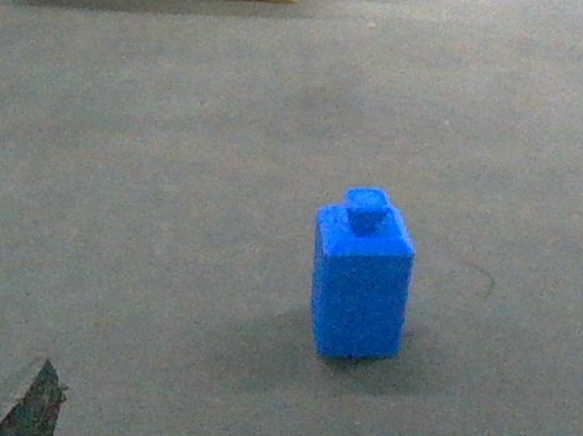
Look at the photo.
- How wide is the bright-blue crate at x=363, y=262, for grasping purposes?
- 1.9 inches
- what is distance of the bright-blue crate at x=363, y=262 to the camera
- 13.1 inches
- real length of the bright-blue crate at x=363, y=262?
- 3.6 inches
